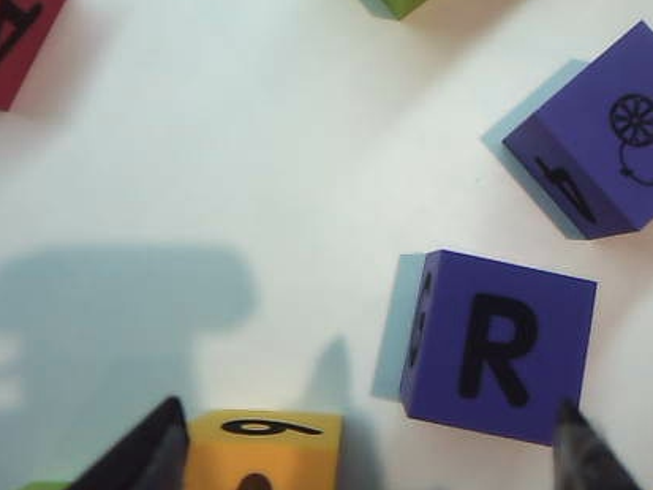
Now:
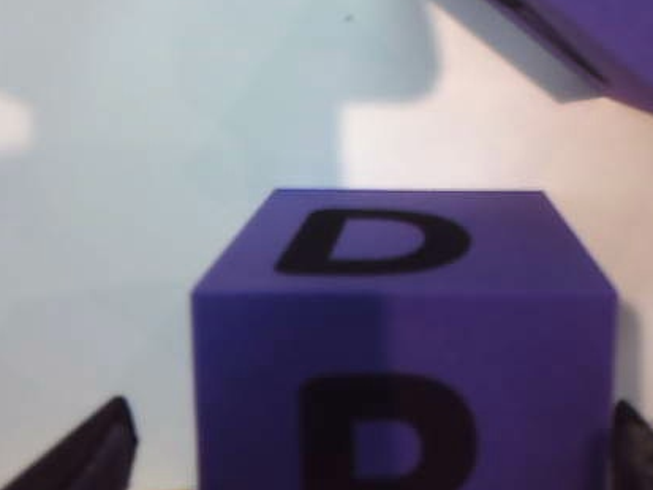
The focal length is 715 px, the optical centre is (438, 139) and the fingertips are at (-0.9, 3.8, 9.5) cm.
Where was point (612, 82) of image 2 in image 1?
[597, 220]
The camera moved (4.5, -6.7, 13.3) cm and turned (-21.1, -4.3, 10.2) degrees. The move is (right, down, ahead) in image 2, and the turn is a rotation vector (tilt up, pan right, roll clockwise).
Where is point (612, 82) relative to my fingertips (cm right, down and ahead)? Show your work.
Same point in image 1: (597, 220)
Lens distortion: small
Corrected for the turn = (597, 220) rotated by (21.1, 4.3, -10.2) degrees = (649, -84)
Parallax in y = -84 - 82 = -166 px
Pixels from centre = -84 - 139 = -223 px
Depth = (focal length * move down - pixels from centre * move ahead) / parallax = (715 * (-6.7) - (-223) * 13.3) / (-166) = (-4790.5 - (-2965.9)) / (-166) = -1824.6 / (-166) = 11.0 cm
Right of the camera = (x - centre x) * depth / focal length = (612 - 438) * 11.0 / 715 = 2.7 cm
Down from the camera = (y - centre y) * depth / focal length = (82 - 139) * 11.0 / 715 = -0.9 cm
From the fingertips = (right, down, depth) - fingertips = (2.7, -0.9, 11.0) - (-0.9, 3.8, 9.5) = (3.6, -4.7, 1.5) cm
Would the fingertips close on that exact spot? no
